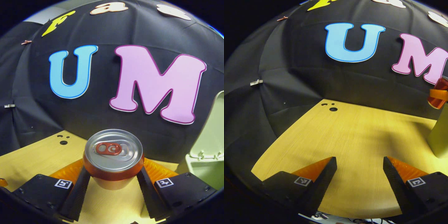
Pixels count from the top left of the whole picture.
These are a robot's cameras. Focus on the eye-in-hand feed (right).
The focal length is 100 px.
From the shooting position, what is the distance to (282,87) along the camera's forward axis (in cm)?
64.3

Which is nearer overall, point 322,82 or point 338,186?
point 338,186

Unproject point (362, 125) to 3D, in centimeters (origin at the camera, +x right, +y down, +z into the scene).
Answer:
(14.0, 8.1, 50.6)

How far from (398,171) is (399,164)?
19 millimetres

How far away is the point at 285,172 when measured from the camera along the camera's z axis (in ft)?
0.279

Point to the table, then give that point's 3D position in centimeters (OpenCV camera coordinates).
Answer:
(359,137), at (10.1, 12.9, 42.6)

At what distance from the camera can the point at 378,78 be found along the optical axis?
50.7 cm

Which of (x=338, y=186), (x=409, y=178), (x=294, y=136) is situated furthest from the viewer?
(x=294, y=136)

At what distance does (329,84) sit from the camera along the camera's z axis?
0.642 metres

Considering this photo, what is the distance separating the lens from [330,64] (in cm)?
54.3

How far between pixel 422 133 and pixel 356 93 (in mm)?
520

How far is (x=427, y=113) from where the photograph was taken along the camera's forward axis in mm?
496

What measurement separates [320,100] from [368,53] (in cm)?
50.5

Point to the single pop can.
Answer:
(445, 83)

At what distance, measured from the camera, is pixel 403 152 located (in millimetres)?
318

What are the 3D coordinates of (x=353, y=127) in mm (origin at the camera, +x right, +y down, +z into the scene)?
(85, 91, 486)

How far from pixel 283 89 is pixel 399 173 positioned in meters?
0.788

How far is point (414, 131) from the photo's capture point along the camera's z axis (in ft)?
1.458

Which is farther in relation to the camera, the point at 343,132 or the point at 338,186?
the point at 343,132
